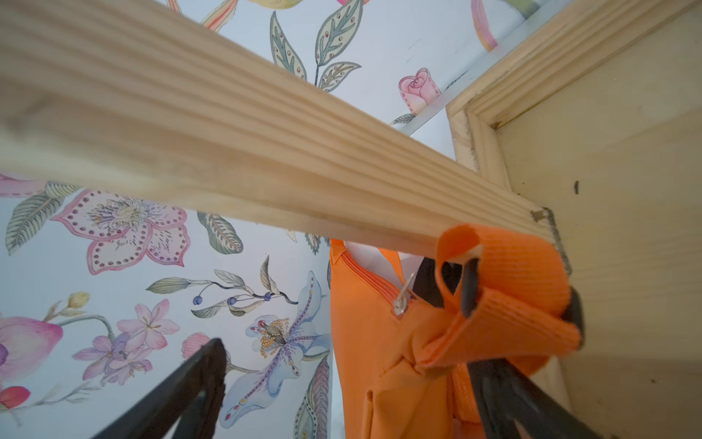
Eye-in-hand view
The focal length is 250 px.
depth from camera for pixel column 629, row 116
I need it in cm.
Maybe 14.5 centimetres.
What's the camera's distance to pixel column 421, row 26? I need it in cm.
It's roughly 25.9 centimetres from the lens.
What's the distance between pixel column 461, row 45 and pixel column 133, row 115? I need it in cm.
Around 31.9 centimetres.
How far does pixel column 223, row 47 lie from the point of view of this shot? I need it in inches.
It's roughly 2.7 inches from the lens.
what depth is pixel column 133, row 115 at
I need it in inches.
Its depth is about 2.1 inches.
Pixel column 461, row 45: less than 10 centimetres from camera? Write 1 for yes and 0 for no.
0
